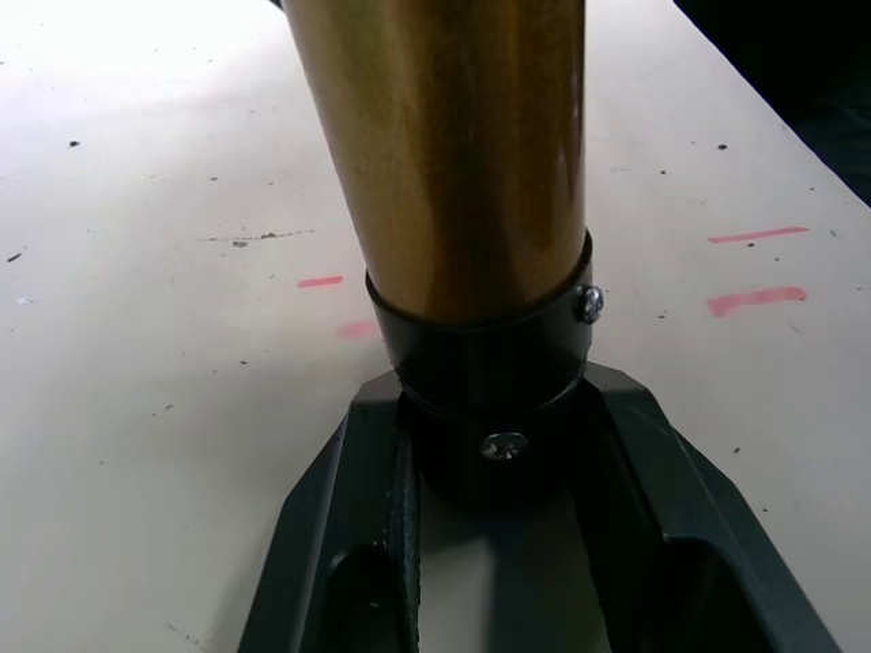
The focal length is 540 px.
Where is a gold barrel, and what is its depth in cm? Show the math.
Position in the image: (470, 225)
Opposite edges: (335, 162), (581, 161)
Apparent size = √((581 − 335)² + (162 − 161)²) = 246 px
True size ≈ 2.7 cm
Distance = focal length × true size / apparent size = 540 × 2.7 / 246 = 5.9 cm
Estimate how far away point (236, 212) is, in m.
0.148
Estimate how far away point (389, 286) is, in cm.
6.4
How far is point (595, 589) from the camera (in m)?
0.076
